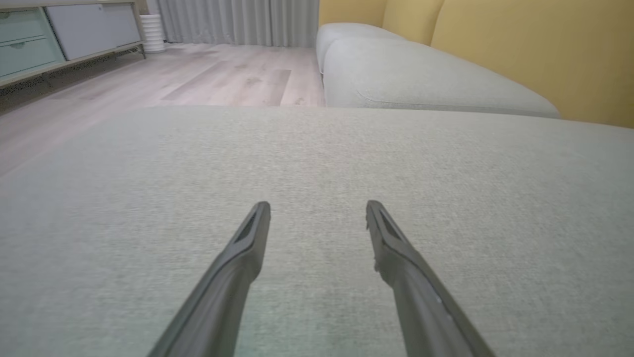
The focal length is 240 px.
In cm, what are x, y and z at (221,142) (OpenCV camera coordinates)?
(-10.5, -5.2, 26.6)

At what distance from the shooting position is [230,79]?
5.997 feet

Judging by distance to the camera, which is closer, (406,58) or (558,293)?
(558,293)

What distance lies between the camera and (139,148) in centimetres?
25.6

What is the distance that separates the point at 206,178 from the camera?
21.3 centimetres

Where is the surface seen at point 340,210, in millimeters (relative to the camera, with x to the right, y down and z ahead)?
(17, 16, 185)

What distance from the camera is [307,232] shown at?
0.554ft

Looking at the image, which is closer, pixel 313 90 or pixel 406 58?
pixel 406 58

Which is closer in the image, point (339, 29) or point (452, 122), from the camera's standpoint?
point (452, 122)

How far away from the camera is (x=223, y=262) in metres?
0.073

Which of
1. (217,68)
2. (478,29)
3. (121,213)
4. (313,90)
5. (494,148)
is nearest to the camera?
(121,213)

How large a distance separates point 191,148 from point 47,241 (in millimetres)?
135

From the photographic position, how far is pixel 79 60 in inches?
62.88

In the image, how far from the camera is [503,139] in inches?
11.37

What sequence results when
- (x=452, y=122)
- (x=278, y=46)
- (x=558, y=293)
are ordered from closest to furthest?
(x=558, y=293) < (x=452, y=122) < (x=278, y=46)

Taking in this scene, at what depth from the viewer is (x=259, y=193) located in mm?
198

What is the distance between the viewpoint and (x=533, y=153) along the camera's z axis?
0.865 feet

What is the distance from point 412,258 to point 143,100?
179.2 cm

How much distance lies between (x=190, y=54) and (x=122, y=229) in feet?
9.951

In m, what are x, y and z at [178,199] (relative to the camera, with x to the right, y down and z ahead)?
(-0.110, 0.007, 0.191)

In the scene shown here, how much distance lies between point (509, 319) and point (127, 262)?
9.03 inches

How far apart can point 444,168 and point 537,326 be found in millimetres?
141

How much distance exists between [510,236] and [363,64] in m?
0.745
